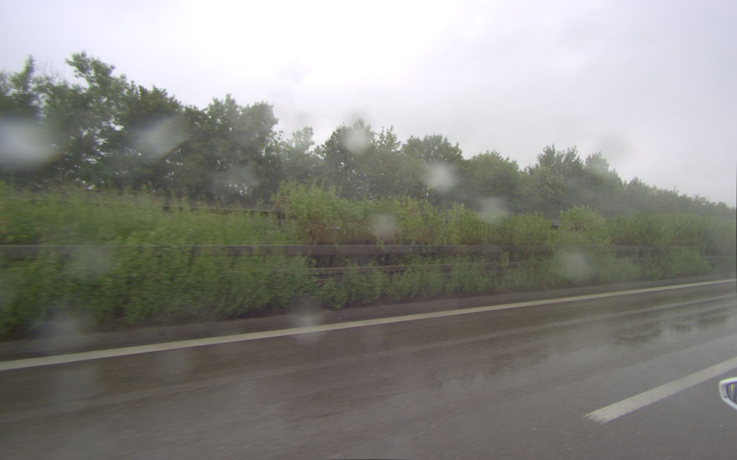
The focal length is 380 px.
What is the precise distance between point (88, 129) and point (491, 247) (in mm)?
30488

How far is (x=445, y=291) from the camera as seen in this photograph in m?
8.36

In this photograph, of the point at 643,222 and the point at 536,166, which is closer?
the point at 643,222

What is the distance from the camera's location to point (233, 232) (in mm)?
7276

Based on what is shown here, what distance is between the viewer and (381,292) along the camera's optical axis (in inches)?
303

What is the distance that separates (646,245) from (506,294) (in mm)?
7998

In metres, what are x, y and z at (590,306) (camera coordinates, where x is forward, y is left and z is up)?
(11.35, -6.59, -2.13)

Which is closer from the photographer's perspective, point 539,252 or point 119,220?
point 119,220

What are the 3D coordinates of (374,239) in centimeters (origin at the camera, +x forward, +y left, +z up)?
(800, -6, -12)

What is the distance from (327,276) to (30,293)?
13.5 ft

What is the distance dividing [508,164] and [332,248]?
42317mm

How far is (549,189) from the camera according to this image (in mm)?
43879

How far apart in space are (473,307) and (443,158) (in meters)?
34.9

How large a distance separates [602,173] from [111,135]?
51.9 metres

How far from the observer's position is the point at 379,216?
26.3ft

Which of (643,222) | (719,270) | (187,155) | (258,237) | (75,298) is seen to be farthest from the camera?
(187,155)

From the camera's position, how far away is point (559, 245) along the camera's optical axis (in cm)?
1098

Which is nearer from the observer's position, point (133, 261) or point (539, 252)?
point (133, 261)

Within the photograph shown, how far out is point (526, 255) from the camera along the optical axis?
10.7 meters

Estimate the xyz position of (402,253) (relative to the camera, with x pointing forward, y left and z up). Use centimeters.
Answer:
(889, -73, -46)

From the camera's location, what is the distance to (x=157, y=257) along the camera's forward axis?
19.4 ft

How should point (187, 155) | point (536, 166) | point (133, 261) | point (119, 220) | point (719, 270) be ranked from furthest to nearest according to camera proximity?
point (536, 166) > point (187, 155) > point (719, 270) > point (119, 220) > point (133, 261)

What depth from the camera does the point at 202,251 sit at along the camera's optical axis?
231 inches
